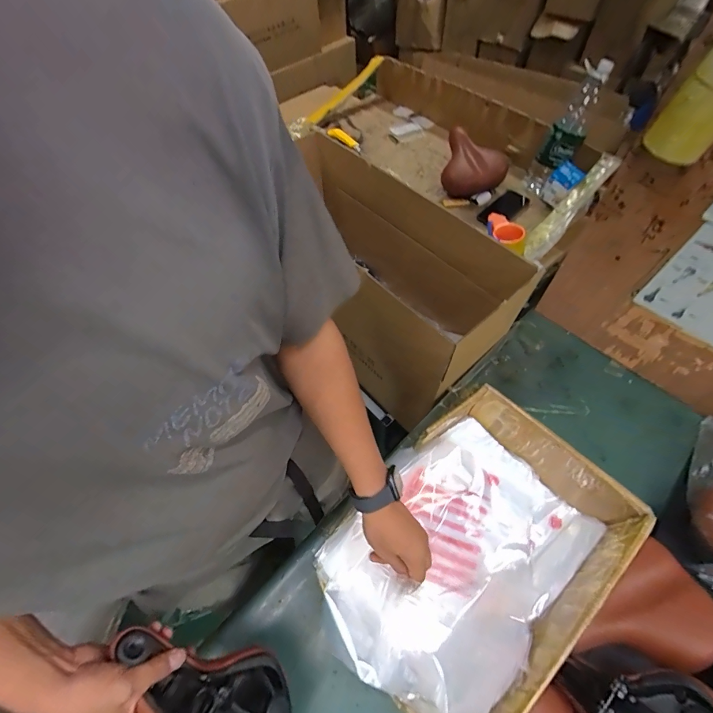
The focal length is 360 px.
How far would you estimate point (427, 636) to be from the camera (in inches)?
22.03

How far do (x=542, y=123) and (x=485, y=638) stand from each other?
50.34 inches

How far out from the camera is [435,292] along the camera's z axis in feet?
3.547

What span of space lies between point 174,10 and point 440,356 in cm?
64.6

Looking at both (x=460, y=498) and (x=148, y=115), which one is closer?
(x=148, y=115)

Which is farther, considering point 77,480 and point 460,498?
point 460,498

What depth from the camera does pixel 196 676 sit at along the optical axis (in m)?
0.446

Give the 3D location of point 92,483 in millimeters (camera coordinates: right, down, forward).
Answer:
(-155, 75, 213)

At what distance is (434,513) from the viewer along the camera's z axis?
65.3 centimetres

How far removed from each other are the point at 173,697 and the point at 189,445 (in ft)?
1.303

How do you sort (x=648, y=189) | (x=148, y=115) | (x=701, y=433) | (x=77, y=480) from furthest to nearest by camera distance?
1. (x=701, y=433)
2. (x=648, y=189)
3. (x=77, y=480)
4. (x=148, y=115)

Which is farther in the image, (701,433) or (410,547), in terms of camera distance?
(701,433)

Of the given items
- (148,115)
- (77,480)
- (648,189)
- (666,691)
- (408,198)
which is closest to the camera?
(148,115)

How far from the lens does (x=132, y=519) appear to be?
0.251 m

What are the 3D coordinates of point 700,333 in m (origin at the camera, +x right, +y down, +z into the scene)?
(0.684, -0.047, 0.721)

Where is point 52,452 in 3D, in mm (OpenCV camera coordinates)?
(-156, 49, 186)

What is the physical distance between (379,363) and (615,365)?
1.916 ft

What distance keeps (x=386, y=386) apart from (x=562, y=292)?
1.712 feet

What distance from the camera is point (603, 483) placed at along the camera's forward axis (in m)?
0.548

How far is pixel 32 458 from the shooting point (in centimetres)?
18.2

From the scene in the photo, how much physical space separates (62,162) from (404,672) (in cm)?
68.1

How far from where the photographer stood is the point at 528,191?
1.087 m

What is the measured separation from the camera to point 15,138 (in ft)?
0.443
